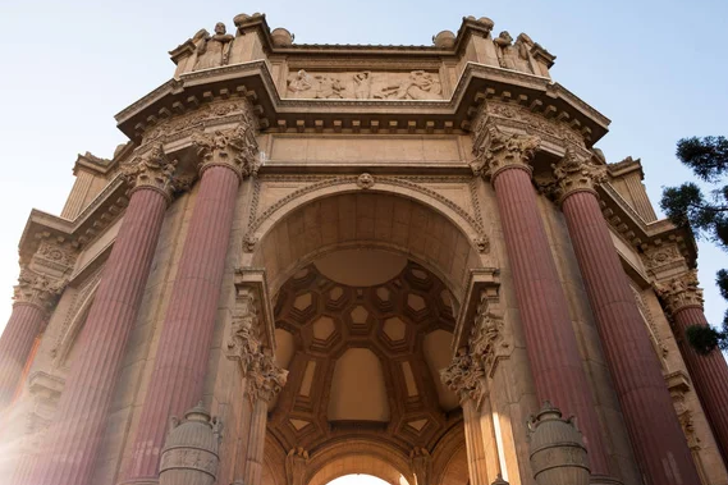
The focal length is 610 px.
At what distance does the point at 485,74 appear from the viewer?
60.6ft

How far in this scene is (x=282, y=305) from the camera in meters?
31.2

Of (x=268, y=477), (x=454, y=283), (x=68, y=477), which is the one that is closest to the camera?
(x=68, y=477)

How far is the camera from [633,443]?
13.2 meters

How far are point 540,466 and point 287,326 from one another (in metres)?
23.4

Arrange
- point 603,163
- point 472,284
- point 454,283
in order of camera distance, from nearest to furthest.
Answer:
1. point 472,284
2. point 454,283
3. point 603,163

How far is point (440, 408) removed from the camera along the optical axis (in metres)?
33.2

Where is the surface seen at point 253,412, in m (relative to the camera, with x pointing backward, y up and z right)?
(-17.14, -4.74, -3.07)

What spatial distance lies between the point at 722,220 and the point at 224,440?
1134cm

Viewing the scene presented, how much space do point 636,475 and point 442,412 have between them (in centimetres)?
2057

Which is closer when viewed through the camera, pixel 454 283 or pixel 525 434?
pixel 525 434

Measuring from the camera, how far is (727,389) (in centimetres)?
2009

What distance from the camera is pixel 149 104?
19.0 m

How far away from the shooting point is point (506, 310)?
15.4 metres

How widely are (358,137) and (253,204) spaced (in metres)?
4.18

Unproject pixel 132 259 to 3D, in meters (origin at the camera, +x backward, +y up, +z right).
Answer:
(-15.77, -0.43, -5.96)

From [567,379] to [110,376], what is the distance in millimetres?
9984

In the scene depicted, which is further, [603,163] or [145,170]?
[603,163]

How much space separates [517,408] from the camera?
13898 mm

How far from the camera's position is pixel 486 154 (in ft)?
58.1

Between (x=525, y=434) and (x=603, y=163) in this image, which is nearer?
(x=525, y=434)

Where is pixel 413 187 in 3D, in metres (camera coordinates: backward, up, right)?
(-18.45, 1.66, 1.50)

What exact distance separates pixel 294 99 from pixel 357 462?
21.3 meters
